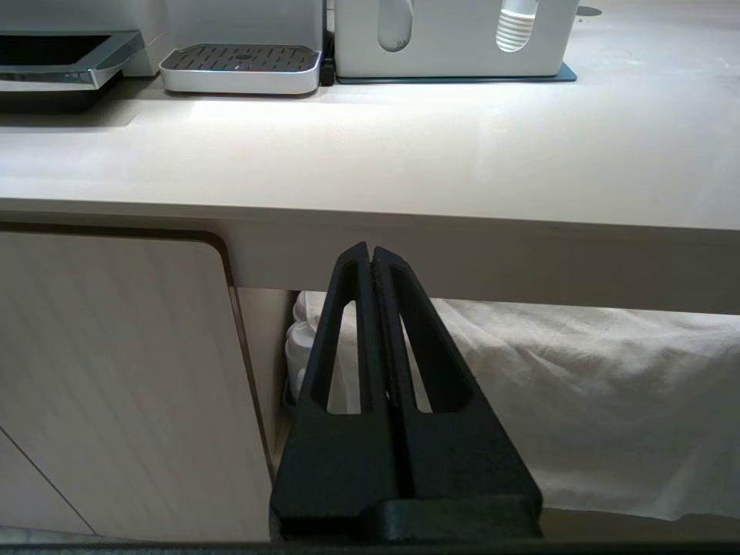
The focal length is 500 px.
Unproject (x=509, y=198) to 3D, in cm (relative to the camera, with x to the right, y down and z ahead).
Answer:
(12.0, -6.8, 44.6)

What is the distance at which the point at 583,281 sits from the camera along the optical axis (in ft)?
1.532

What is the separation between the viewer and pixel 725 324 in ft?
2.391

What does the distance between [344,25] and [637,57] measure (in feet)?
1.364

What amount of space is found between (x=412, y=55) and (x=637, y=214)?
0.328 metres

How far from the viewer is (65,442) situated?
72.9cm

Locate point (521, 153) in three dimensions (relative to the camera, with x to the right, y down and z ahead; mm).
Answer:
(147, -121, 505)

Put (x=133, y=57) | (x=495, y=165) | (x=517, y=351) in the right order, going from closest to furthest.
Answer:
(x=495, y=165) < (x=133, y=57) < (x=517, y=351)

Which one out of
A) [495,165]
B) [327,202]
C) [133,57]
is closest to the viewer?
[327,202]

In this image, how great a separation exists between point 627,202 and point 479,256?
5.21 inches

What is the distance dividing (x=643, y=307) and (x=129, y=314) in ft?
1.682

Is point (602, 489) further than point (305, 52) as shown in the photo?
Yes

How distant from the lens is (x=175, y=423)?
666 millimetres

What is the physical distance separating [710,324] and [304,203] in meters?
0.626

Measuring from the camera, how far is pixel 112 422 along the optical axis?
26.53 inches

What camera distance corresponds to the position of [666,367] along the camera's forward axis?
2.398 ft

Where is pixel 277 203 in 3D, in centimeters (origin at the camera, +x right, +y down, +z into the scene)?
(-8.0, -6.4, 42.8)

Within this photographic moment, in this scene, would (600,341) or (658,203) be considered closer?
(658,203)

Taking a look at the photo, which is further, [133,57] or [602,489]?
[602,489]

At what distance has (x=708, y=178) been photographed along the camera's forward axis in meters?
0.480

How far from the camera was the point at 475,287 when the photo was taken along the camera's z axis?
1.574ft

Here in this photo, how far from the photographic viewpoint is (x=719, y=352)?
71.8 cm

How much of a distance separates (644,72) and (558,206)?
0.363 m
